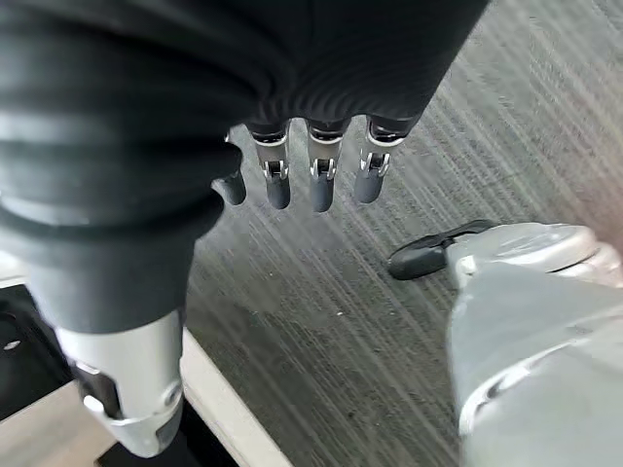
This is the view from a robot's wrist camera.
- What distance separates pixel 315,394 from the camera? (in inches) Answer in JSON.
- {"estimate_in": 28.1}
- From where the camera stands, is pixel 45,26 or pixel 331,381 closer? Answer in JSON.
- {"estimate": "pixel 45,26"}
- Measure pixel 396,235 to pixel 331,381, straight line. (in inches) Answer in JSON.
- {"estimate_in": 14.2}
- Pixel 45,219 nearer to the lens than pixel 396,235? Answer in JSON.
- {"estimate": true}
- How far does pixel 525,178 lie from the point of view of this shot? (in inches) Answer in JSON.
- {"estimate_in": 22.2}
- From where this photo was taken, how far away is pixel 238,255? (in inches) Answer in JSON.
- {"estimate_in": 27.4}
